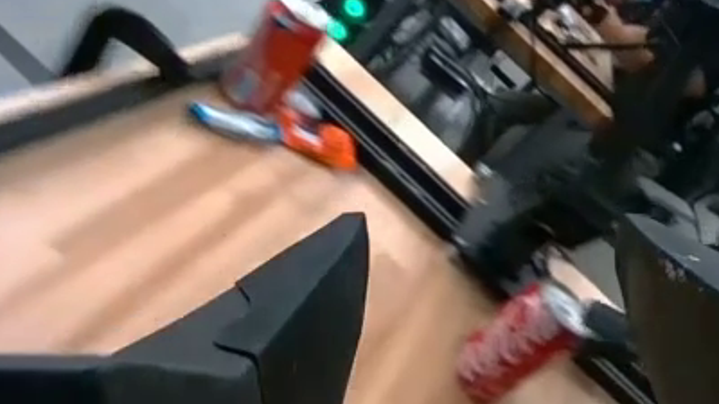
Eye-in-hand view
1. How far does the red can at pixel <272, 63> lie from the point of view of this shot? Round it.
Its depth is about 56cm.
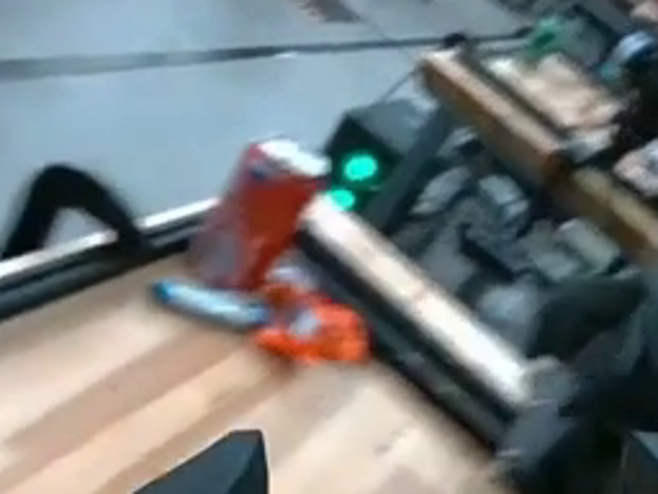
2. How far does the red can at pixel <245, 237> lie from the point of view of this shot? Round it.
Its depth is about 64cm.
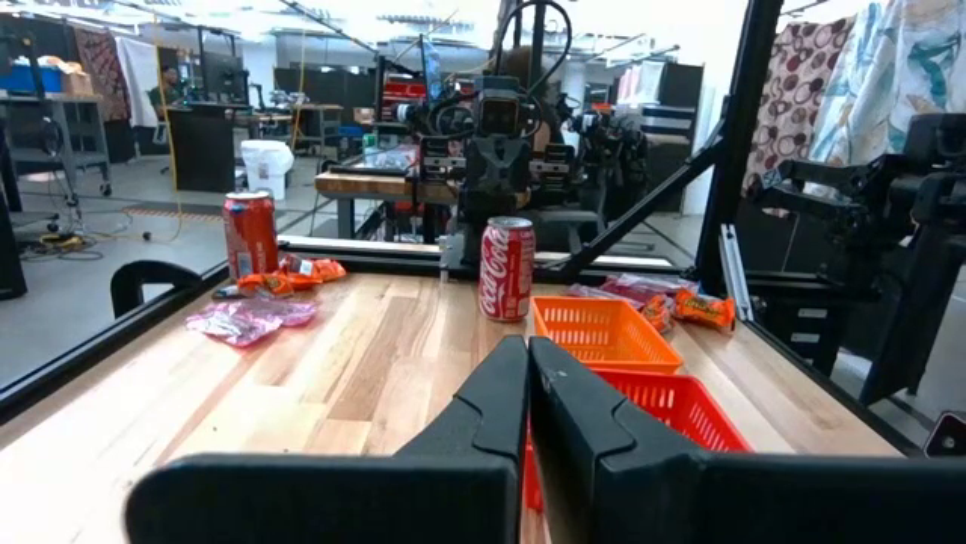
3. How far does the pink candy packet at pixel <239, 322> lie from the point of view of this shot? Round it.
Its depth is about 56cm.
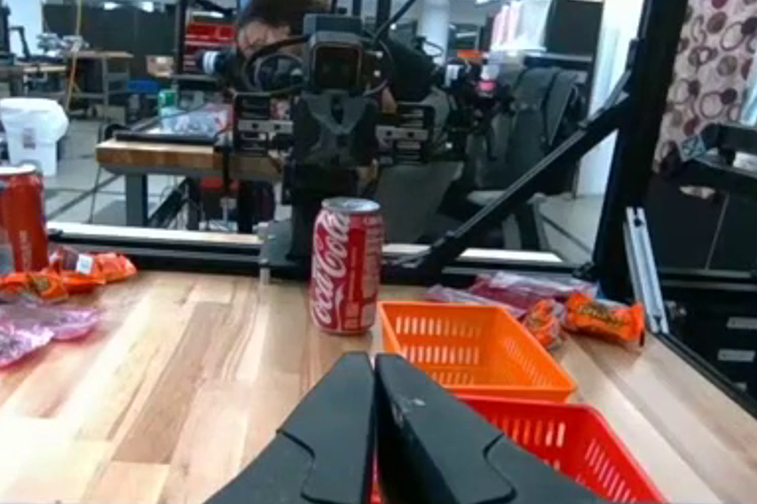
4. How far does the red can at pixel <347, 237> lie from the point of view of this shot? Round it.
Its depth is about 58cm.
